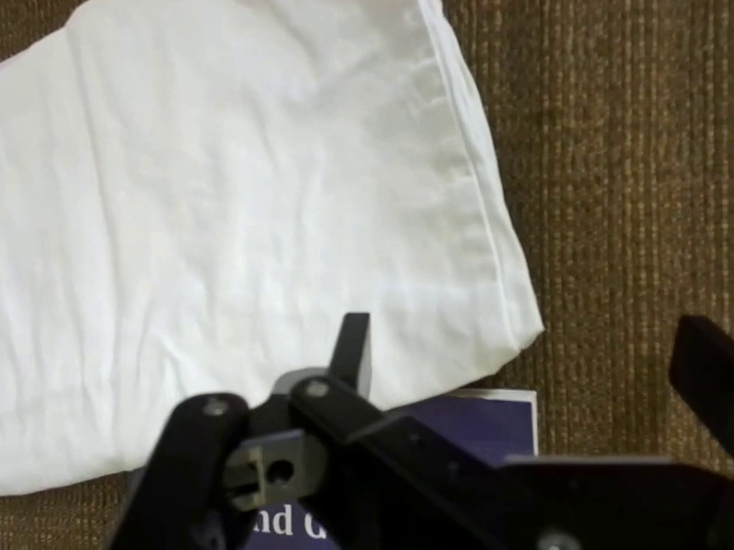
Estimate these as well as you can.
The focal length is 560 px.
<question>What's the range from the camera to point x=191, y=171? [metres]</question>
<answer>About 0.216 metres</answer>
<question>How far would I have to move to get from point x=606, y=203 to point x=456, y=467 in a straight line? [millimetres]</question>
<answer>About 121 millimetres</answer>
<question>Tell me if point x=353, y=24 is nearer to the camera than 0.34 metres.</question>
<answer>Yes</answer>
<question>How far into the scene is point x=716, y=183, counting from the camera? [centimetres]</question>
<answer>About 16.4 centimetres</answer>
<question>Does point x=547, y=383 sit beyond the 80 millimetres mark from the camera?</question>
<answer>Yes</answer>
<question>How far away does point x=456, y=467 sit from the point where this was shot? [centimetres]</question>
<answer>About 8.4 centimetres</answer>
